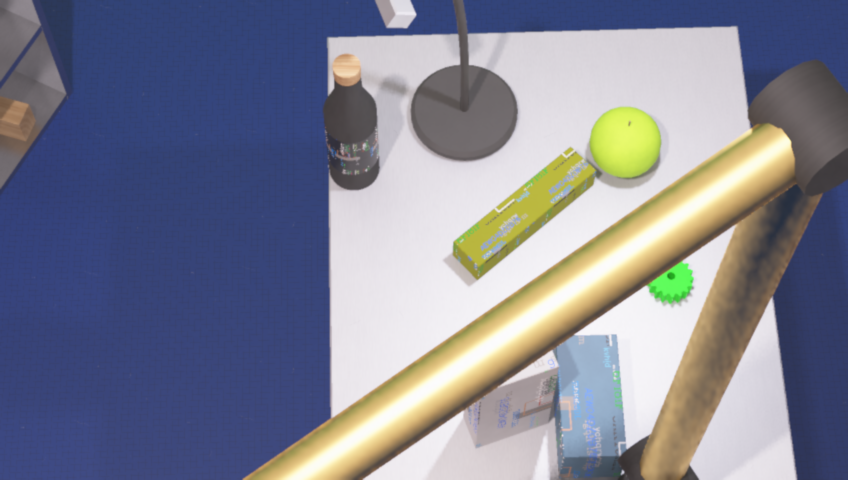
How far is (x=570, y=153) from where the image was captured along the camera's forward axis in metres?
1.983

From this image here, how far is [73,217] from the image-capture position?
9.194 ft

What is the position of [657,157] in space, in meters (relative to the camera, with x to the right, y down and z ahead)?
(0.272, -0.096, 1.984)

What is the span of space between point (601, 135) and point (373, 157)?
0.264 m

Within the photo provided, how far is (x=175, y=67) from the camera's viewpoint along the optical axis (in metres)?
2.927

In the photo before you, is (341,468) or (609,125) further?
(609,125)

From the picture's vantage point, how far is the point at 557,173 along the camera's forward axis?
1.972 meters

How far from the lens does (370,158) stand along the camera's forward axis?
195.2 cm

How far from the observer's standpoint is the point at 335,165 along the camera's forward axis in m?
1.964

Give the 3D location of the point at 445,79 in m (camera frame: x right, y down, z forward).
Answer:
(0.026, -0.193, 2.050)

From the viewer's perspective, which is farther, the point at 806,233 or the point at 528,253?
the point at 806,233

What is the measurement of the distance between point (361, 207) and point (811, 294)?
1029mm

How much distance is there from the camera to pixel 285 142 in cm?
286.4

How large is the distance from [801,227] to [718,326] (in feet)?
0.587

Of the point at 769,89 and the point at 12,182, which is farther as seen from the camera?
the point at 12,182

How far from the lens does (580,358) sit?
1837 millimetres

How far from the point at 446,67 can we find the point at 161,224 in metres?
0.886

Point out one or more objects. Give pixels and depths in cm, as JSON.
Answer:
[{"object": "bottle", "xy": [351, 127], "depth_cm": 187.5}, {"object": "gear", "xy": [673, 284], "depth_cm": 193.1}]
